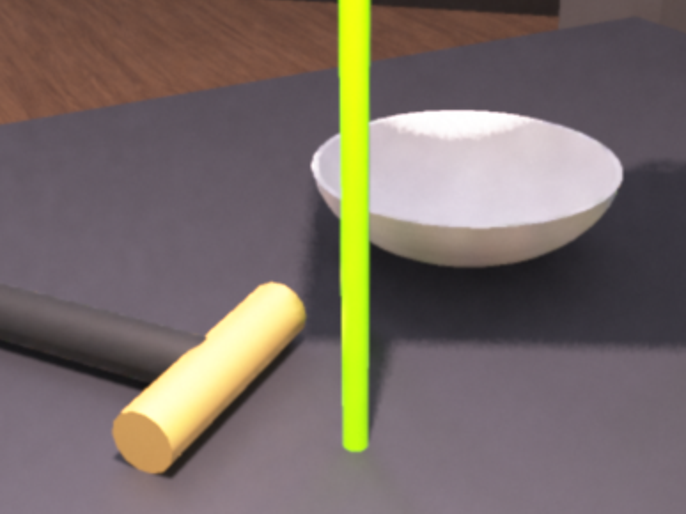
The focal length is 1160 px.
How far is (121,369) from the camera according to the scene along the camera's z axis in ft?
1.58

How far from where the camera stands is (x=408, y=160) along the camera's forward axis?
660mm

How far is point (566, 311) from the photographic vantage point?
54.7 cm

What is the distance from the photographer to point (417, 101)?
0.81 m

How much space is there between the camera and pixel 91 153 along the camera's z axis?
72.6cm

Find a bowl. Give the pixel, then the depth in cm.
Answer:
(477,186), 65.4 cm

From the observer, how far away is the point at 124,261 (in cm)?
59.1

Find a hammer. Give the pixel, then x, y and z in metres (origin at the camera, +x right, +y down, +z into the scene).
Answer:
(80, 337), at (-0.111, 0.035, 0.486)

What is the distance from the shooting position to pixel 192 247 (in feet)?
1.99

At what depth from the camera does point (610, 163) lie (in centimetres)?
60.2
